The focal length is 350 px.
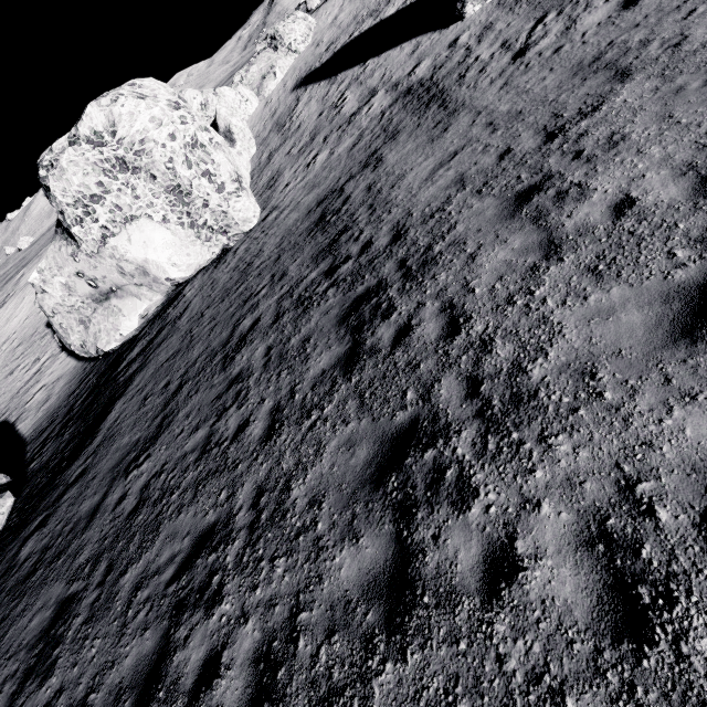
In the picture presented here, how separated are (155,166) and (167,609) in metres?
15.5

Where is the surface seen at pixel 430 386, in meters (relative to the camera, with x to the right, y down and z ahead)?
(1.22, 0.52, 5.61)

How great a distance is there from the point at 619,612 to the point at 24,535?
15575 millimetres

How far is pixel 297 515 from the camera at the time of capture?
548 cm

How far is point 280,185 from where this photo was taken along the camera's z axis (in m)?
19.6

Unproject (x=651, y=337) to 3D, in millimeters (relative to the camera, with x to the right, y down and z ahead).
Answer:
(3573, -192, 4242)

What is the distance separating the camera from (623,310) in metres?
4.64

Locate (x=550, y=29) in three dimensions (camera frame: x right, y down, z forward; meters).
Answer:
(6.90, -11.34, 12.37)

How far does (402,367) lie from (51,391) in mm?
31080

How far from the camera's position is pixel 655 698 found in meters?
2.62

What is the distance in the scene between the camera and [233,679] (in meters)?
4.43

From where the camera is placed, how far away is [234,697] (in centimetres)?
429

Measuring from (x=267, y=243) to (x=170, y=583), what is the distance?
41.5 feet

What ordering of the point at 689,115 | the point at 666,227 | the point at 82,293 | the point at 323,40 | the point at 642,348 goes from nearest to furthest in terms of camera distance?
the point at 642,348 → the point at 666,227 → the point at 689,115 → the point at 82,293 → the point at 323,40

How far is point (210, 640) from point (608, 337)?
677cm

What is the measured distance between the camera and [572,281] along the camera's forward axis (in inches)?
211

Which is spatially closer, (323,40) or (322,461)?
(322,461)

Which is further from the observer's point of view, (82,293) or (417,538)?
(82,293)

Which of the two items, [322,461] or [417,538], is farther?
[322,461]

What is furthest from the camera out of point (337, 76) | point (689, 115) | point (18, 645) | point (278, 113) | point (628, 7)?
point (278, 113)

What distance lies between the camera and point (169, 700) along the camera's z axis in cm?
473

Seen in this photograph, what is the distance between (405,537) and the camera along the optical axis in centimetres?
434

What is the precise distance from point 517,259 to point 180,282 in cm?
1529
